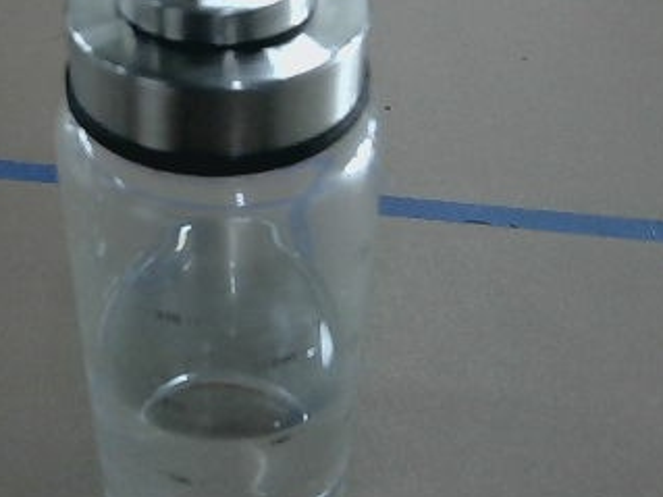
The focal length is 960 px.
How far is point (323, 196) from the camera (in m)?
0.154
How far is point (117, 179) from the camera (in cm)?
15.4
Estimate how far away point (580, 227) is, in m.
0.346
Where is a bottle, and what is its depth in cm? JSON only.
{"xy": [221, 296], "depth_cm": 16.0}
